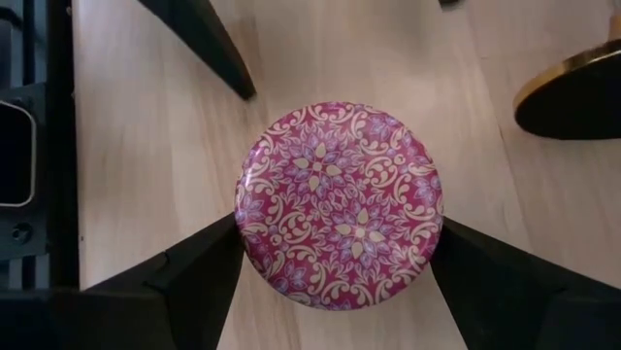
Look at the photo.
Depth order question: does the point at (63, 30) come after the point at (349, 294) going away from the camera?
Yep

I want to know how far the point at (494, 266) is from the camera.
Approximately 0.072 m.

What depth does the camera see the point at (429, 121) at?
Around 0.128 m.

